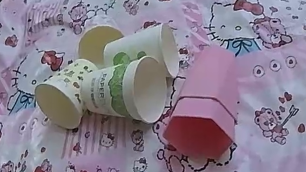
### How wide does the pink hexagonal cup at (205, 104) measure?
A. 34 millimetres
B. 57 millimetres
B. 57 millimetres

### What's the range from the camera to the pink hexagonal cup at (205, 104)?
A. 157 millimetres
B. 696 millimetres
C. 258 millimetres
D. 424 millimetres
C. 258 millimetres

